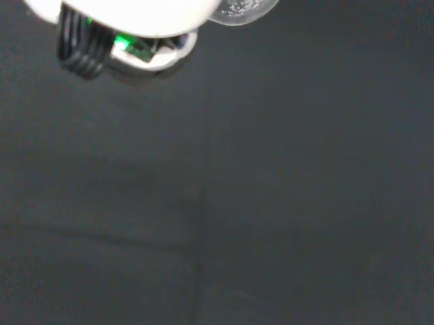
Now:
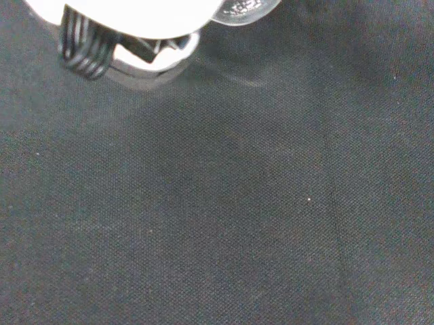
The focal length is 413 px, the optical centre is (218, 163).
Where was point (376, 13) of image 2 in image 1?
[231, 134]
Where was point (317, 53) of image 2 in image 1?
[208, 144]
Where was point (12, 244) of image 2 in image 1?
[96, 186]
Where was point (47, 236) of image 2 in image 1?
[108, 186]
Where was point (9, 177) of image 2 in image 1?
[97, 164]
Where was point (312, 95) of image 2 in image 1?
[204, 158]
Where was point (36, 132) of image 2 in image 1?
[108, 151]
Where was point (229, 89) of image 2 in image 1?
[176, 150]
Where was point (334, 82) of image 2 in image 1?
[212, 155]
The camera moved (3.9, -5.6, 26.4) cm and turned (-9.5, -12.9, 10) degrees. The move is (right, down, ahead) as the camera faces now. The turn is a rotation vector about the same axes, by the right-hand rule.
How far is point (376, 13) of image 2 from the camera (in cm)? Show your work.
Match in image 1: (231, 134)
Lens distortion: small
Without the rotation = (231, 134) rotated by (9.5, 12.9, -10) degrees = (316, 51)
Shift in x = 316 - 376 = -60 px
Pixels from centre = 316 - 218 = 98 px
Depth = (focal length × move right - pixels from centre × move ahead) / shift = (413 × 3.9 - 98 × 26.4) / (-60) = (1610.7 - 2587.2) / (-60) = -976.5 / (-60) = 16.3 cm
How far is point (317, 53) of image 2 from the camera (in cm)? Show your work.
Match in image 1: (208, 144)
Lens distortion: small
Without the rotation = (208, 144) rotated by (9.5, 12.9, -10) degrees = (293, 67)
Shift in x = 293 - 317 = -24 px
Pixels from centre = 293 - 218 = 75 px
Depth = (focal length × move right - pixels from centre × move ahead) / shift = (413 × 3.9 - 75 × 26.4) / (-24) = (1610.7 - 1980) / (-24) = -369.3 / (-24) = 15.4 cm
